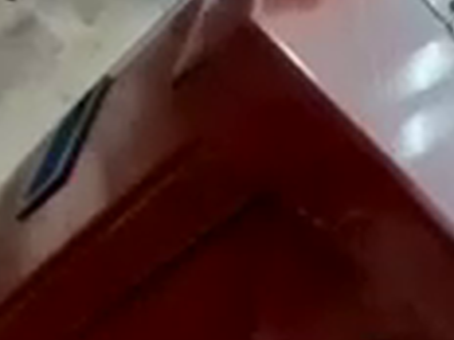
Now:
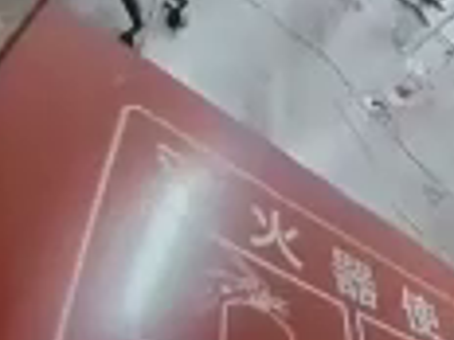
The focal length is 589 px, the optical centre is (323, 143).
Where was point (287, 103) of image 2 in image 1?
hidden
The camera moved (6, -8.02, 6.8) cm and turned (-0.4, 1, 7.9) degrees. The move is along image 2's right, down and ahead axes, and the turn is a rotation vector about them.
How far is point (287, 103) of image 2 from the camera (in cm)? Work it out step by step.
In image 1: hidden, so can't triangulate
Estimated depth ~ 207.5 cm
